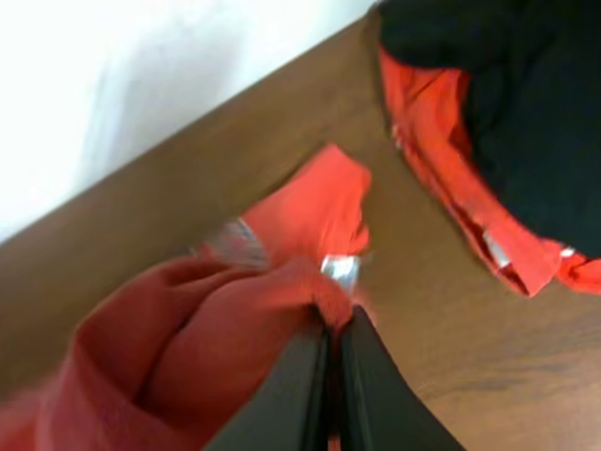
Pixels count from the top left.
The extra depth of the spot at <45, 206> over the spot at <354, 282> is 7.8 inches.
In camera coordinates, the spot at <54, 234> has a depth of 24.6 inches.
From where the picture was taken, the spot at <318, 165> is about 17.8 inches away.
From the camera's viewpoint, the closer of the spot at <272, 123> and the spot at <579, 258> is the spot at <579, 258>.
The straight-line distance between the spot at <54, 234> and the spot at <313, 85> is 17.4 inches.
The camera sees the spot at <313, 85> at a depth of 18.9 inches.
